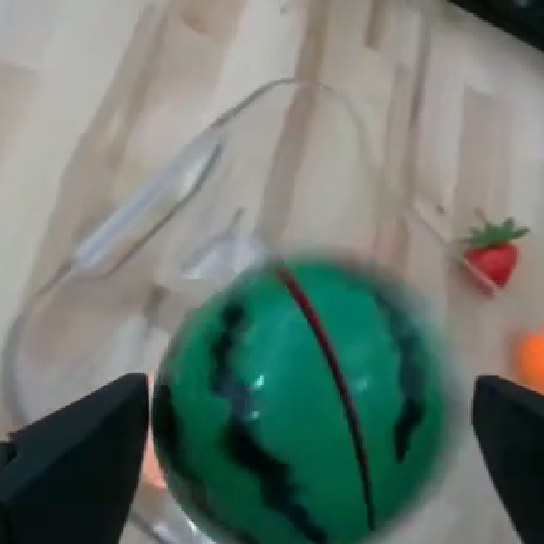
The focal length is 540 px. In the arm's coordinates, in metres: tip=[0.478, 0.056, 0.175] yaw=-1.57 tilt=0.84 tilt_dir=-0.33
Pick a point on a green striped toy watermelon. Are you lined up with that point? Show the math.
Green striped toy watermelon: pixel (301, 407)
Where the gripper would land if lowered vertically: (314, 396)
Gap right in the picture ≈ -0.009 m
Gap up in the picture ≈ -0.006 m
Picture right, in the arm's axes = (cos(yaw), sin(yaw)) = (cos(-1.57), sin(-1.57)) = (0.001, -1.000)
Picture up, in the arm's axes = (-sin(yaw), cos(yaw)) = (1.000, 0.001)
Move = gap right × picture right + gap up × picture up = -0.009 × (0.001, -1.000) + (-0.006) × (1.000, 0.001) = (-0.006, 0.009) m
New position = tip + move = (0.478, 0.056) + (-0.006, 0.009) = (0.472, 0.065) m
Length of the move = √((-0.006)² + 0.009²) = 0.011 m
Lined up (within 0.02 m)? 0.011 < 0.02, so yes
